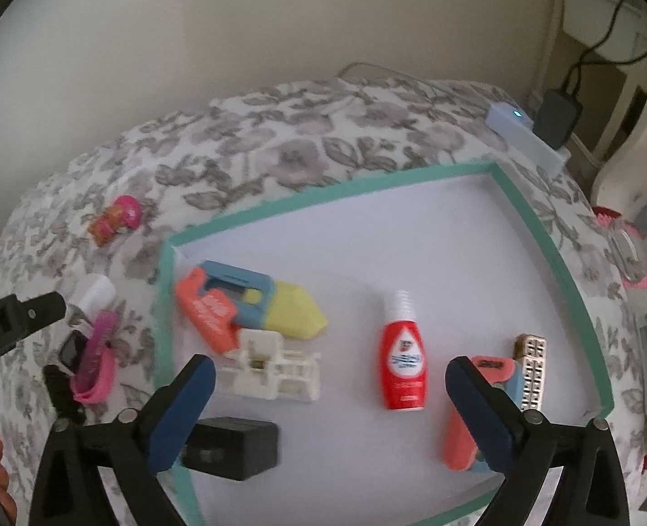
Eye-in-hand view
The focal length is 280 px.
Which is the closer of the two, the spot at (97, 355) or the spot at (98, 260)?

Of the spot at (97, 355) and the spot at (98, 260), the shallower in depth is the spot at (97, 355).

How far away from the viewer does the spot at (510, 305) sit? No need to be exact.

From the look of it, the spot at (510, 305) is 0.17 metres from the camera.

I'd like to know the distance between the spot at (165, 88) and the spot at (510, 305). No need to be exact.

Going straight from the spot at (165, 88) to the spot at (510, 305) covers 0.58 metres.

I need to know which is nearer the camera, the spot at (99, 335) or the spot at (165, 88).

Between the spot at (99, 335) and the spot at (165, 88), the one that comes first in depth is the spot at (99, 335).

